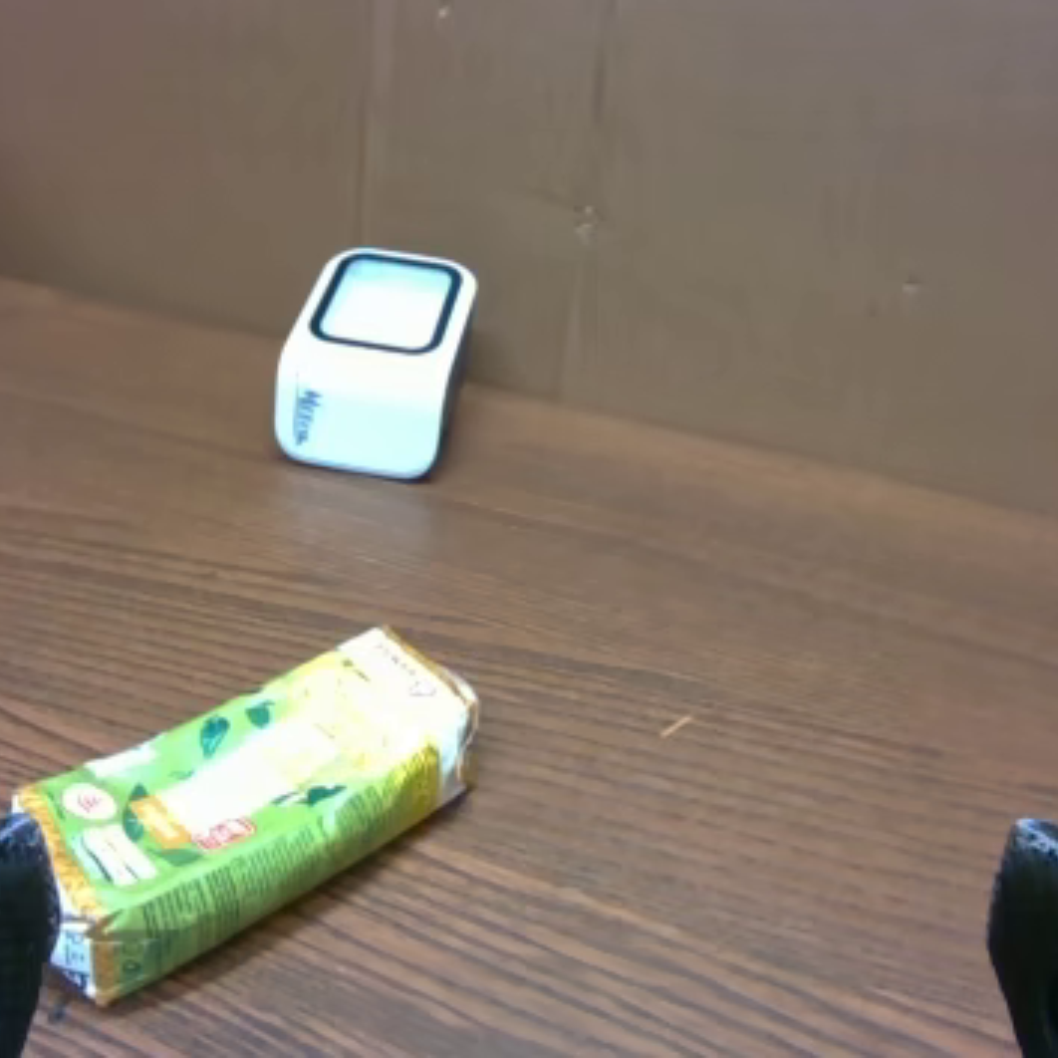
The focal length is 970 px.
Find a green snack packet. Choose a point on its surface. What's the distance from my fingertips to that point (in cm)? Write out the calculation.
Where the fingertips would meet: at (515, 872), depth ≈ 9.5 cm
Green snack packet: at (204, 823), depth ≈ 26.7 cm
Ahead = object depth − fingertip depth = 26.7 − 9.5 = 17.2 cm
Right of the fingertips ≈ -8.6 cm
Down from the fingertips ≈ 5.0 cm
Straight-line distance = √(ahead² + right² + down²) = √(17.2² + (-8.6)² + 5.0²) = 19.9 cm
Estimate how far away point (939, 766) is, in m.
0.37
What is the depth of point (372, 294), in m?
0.54
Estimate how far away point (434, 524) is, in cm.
48.4
